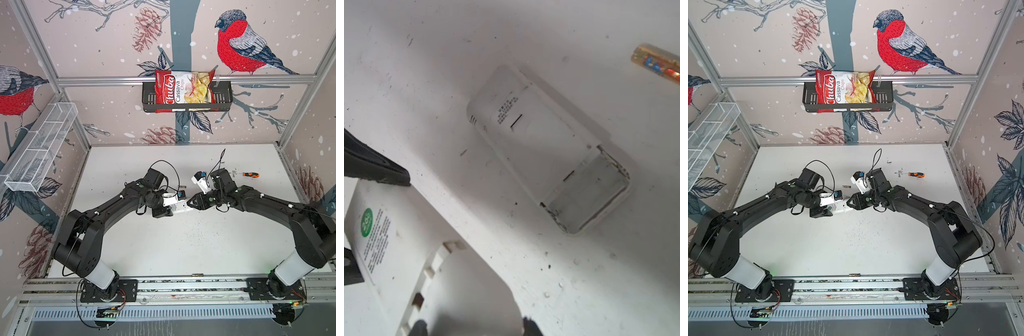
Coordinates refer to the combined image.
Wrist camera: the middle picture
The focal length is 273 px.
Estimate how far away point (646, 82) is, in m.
0.171
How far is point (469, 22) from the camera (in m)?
0.267
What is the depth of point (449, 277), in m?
0.097
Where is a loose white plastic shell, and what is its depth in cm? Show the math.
Position in the image: (547, 150)
Edge pixels: (486, 82), (610, 210)
Size in pixels = sqrt((610 - 486)^2 + (210 - 82)^2) = 178 px
Actual size ≈ 12.8 cm
Distance = focal length * actual size / size in pixels = 273 * 12.8 / 178 = 19.6 cm
